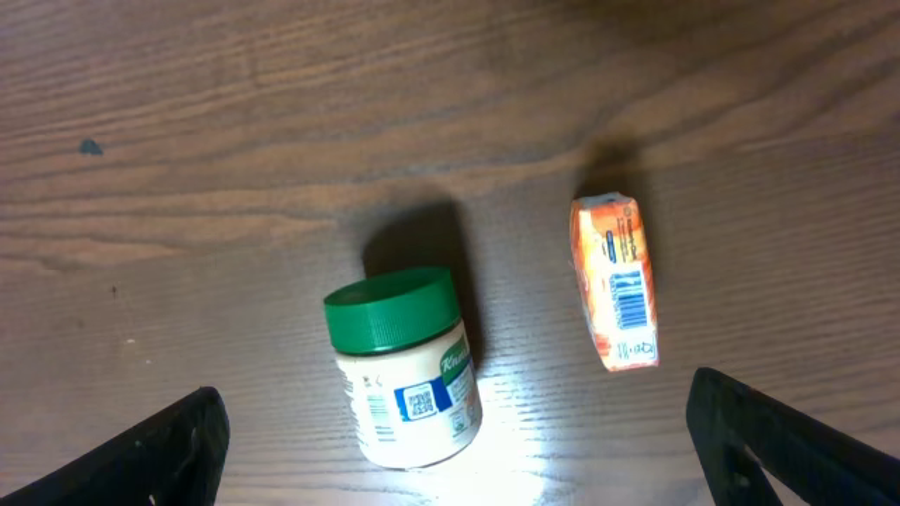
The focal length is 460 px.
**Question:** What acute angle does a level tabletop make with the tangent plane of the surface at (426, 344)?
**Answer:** 32°

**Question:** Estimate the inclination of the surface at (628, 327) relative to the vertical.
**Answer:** 86°

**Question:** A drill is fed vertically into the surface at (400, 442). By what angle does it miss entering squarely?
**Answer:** 5°

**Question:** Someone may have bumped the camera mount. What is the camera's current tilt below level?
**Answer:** 77°

